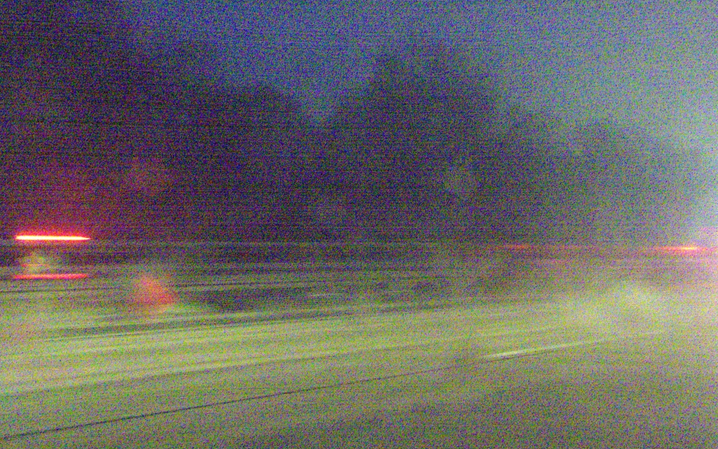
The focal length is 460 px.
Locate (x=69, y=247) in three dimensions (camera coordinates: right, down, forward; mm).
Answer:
(-6004, 481, 10185)

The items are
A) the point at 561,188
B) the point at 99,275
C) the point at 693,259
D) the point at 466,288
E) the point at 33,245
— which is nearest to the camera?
the point at 99,275

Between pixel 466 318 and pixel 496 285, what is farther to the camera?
pixel 496 285

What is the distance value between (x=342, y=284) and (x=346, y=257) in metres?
0.64

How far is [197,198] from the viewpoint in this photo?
182 feet

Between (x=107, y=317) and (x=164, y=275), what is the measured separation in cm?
124

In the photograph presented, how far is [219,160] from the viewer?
6674 centimetres

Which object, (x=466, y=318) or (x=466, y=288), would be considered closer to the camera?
(x=466, y=318)

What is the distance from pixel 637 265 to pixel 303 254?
11853 millimetres

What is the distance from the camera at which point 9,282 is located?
8105mm

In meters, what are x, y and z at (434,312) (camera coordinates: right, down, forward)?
(1.46, 1.63, 8.74)

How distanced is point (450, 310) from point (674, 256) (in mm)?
13488

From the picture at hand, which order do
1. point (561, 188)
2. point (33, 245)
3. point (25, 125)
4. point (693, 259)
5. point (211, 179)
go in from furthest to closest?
point (211, 179)
point (561, 188)
point (25, 125)
point (693, 259)
point (33, 245)

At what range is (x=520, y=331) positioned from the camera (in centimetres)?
701

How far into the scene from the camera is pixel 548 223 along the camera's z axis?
41468 mm

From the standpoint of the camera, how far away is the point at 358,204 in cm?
4222

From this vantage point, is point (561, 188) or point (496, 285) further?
point (561, 188)

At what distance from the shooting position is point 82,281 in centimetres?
851

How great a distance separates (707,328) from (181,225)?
50267mm

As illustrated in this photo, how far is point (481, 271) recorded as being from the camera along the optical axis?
40.7 feet

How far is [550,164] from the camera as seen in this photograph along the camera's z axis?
2031 inches

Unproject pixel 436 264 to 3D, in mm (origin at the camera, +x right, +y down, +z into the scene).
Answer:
(2035, 1001, 11840)

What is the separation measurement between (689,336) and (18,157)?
44468 millimetres
